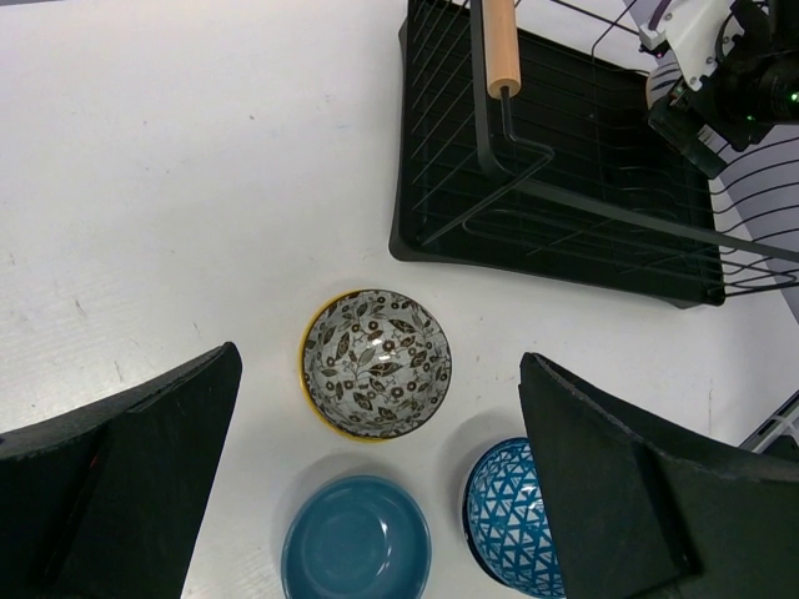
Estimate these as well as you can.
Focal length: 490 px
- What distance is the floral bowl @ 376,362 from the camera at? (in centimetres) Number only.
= 42.5
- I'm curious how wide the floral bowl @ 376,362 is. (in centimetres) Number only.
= 11.8
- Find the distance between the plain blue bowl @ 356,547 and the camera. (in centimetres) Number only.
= 39.8
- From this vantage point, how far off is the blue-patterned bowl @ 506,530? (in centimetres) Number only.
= 39.7
